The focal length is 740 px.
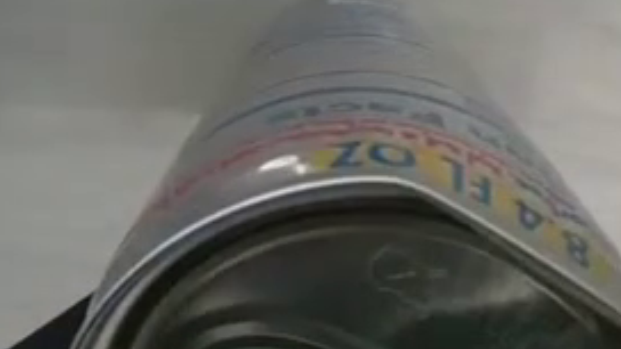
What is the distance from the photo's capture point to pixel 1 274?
217mm

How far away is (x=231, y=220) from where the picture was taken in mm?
66

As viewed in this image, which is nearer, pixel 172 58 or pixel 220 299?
pixel 220 299

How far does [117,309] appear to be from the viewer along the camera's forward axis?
0.066 meters

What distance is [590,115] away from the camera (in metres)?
0.198

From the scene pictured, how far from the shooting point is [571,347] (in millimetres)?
67

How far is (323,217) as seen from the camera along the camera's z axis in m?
0.067

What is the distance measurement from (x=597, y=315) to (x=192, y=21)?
14.9cm

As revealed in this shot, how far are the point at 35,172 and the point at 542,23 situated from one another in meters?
0.143

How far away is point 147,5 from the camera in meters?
0.193

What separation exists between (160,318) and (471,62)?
14.6cm

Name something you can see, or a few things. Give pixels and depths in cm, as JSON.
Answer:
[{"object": "silver canned beverage", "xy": [357, 341], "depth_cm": 6.7}]

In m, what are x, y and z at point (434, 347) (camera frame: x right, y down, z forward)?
(0.011, 0.016, 0.067)

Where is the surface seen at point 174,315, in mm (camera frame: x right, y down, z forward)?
(-12, 13, 67)

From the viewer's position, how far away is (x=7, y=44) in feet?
0.648
